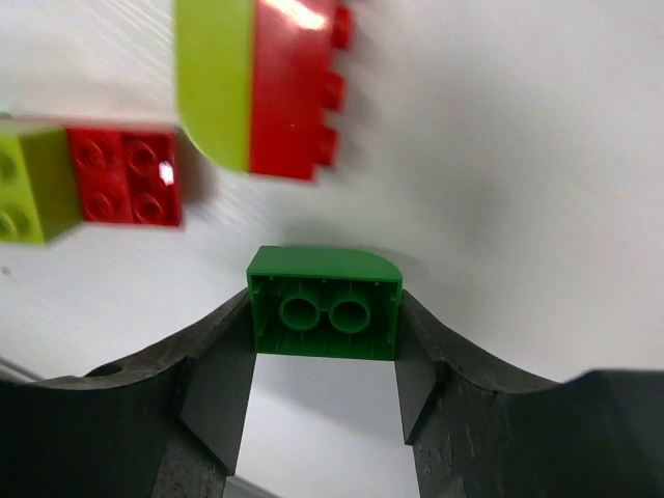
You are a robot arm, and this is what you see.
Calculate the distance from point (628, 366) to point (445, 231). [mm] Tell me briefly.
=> Between point (628, 366) and point (445, 231), the distance is 103 mm.
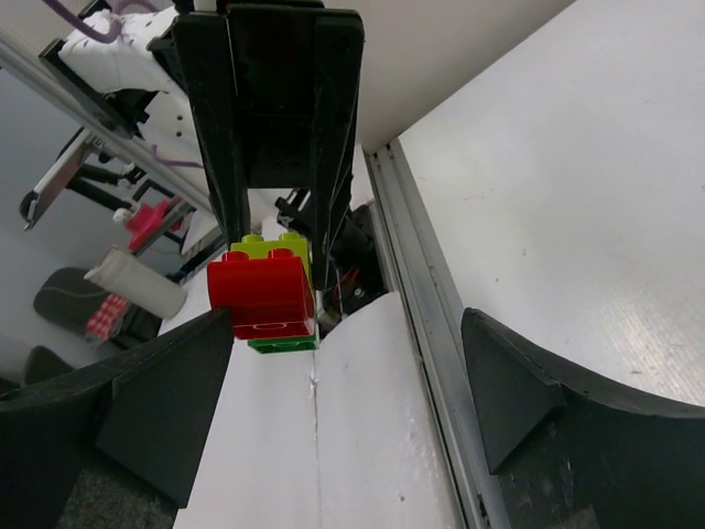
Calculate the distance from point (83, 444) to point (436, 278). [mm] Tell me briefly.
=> Between point (83, 444) and point (436, 278), the distance is 474 mm.
